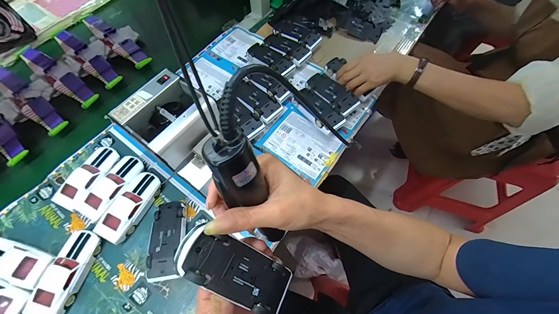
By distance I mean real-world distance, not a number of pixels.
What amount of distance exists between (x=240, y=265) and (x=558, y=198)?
1.611 metres

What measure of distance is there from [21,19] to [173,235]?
30.46 inches

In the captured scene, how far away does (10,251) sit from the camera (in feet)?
1.334

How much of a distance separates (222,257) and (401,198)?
1172mm

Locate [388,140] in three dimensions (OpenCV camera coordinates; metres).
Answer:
(0.643, -0.099, 1.423)

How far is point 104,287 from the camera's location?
0.405 m

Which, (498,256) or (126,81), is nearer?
(498,256)

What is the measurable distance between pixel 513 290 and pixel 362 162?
3.499 feet

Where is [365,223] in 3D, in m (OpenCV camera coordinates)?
(0.106, 0.082, 0.298)

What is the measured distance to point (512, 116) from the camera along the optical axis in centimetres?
43.4

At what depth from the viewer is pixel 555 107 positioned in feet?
1.340

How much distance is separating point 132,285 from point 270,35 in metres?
0.627

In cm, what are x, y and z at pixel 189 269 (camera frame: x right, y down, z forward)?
(-8.1, 10.2, 21.8)

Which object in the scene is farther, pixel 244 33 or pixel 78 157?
pixel 244 33

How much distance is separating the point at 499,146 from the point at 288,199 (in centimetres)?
73.9

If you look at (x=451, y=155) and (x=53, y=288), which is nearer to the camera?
(x=53, y=288)

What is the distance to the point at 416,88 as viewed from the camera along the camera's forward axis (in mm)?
495

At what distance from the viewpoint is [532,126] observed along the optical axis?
43.8 cm

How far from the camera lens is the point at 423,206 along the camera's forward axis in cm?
110.9

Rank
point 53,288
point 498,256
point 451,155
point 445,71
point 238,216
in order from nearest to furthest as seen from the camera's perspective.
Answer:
1. point 238,216
2. point 498,256
3. point 53,288
4. point 445,71
5. point 451,155

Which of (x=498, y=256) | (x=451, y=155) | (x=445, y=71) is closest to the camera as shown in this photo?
(x=498, y=256)

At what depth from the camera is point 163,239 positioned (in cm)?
40.4

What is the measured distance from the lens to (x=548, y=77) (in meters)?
0.404
